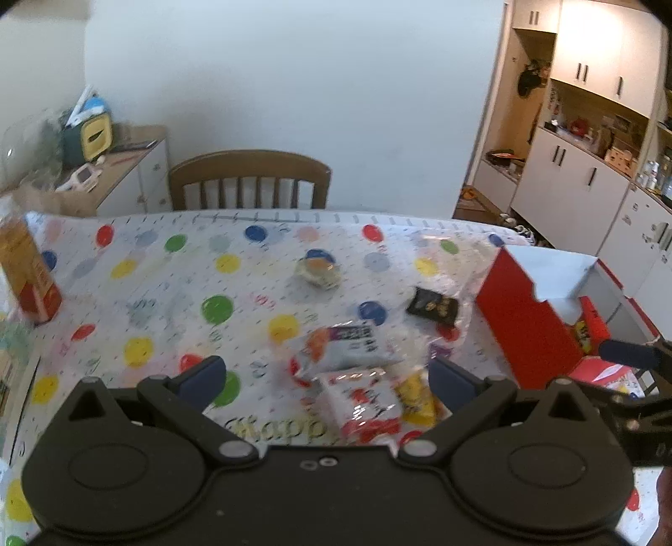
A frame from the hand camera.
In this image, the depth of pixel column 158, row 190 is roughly 36.4 inches.
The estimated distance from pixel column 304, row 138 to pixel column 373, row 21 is 21.4 inches.
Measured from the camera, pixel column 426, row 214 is 55.9 inches away.
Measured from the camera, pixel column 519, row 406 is 3.0 inches away.
